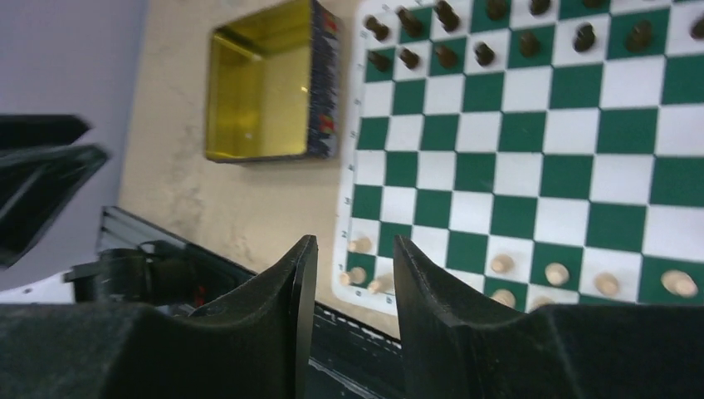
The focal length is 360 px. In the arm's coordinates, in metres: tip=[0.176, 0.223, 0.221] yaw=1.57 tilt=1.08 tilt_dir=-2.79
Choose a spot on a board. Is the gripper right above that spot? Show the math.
Board: pixel (524, 158)
Going straight down, the gripper lands at: (482, 236)
Error right in the image ≈ 0.038 m
Error up in the image ≈ 0.067 m
Image right, in the arm's axes = (cos(yaw), sin(yaw)) = (cos(1.57), sin(1.57)) = (0.001, 1.000)
Image up, in the arm's axes = (-sin(yaw), cos(yaw)) = (-1.000, 0.001)
Move = error right · image right + error up · image up = 0.038 · (0.001, 1.000) + 0.067 · (-1.000, 0.001) = (-0.067, 0.038) m
New position = tip + move = (0.176, 0.223) + (-0.067, 0.038) = (0.109, 0.261) m
Distance to move = √((-0.067)² + 0.038²) = 0.077 m
Lined up (within 0.02 m)? 0.077 ≥ 0.02, so no
